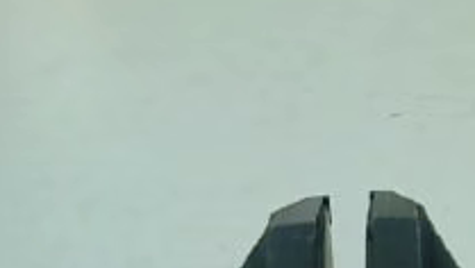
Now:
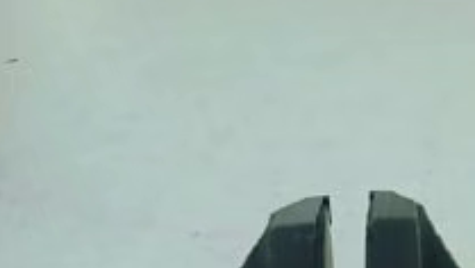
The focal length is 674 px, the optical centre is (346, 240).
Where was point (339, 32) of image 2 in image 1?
[263, 161]
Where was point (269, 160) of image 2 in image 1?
out of view
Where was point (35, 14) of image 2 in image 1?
out of view
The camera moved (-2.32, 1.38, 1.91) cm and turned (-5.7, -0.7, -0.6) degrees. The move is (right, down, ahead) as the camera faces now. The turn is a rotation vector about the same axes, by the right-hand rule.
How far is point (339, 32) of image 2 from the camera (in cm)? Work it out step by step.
Match in image 1: (263, 161)
Lens distortion: small
Without the rotation = (263, 161) rotated by (5.7, 0.7, 0.6) degrees = (271, 91)
Parallax in x = 271 - 339 = -68 px
Pixels from centre = 271 - 346 = -75 px
Depth = (focal length * move right - pixels from centre * move ahead) / parallax = (674 * (-2.32) - (-75) * 1.91) / (-68) = (-1563.68 - (-143.25)) / (-68) = -1420.43 / (-68) = 20.9 cm
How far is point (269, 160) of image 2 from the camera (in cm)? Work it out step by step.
Match in image 1: out of view, so can't triangulate
Estimated depth: about 16.1 cm
